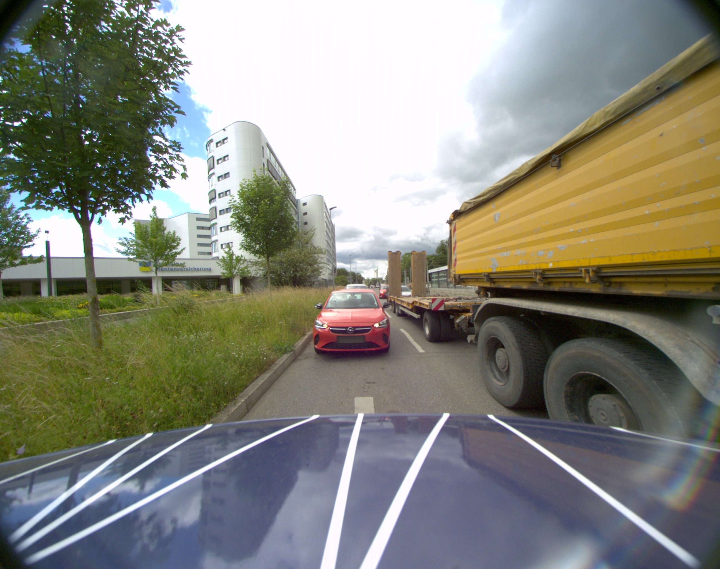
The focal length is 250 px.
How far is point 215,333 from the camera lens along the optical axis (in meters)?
6.59

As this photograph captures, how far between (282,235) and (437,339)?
365 inches

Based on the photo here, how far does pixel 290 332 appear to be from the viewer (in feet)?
22.8

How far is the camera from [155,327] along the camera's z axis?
6.36 meters

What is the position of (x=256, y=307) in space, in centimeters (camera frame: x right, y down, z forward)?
(-324, 64, 778)

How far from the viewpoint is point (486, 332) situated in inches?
128

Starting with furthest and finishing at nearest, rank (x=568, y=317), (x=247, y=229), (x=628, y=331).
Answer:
(x=247, y=229) → (x=568, y=317) → (x=628, y=331)

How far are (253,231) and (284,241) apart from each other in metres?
2.19

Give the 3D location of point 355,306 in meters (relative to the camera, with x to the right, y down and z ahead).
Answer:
(-0.19, 0.64, 8.41)

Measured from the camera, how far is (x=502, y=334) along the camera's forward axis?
9.85 feet

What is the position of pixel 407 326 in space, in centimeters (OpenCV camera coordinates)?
(177, 150, 963)

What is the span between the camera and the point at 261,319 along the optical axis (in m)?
7.50

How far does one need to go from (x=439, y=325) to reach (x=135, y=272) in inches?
1614

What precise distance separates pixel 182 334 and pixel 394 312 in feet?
28.2

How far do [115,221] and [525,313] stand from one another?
618cm

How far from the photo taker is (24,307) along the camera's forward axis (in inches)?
454

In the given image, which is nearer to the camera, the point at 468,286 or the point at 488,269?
the point at 488,269

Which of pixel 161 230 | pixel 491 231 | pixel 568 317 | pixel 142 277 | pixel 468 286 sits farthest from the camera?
pixel 142 277

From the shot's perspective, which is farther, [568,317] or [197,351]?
[197,351]

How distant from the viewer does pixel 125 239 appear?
52.1 ft

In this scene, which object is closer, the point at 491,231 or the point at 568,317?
the point at 568,317

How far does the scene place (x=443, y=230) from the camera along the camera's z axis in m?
4.50

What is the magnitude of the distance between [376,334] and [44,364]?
214 inches
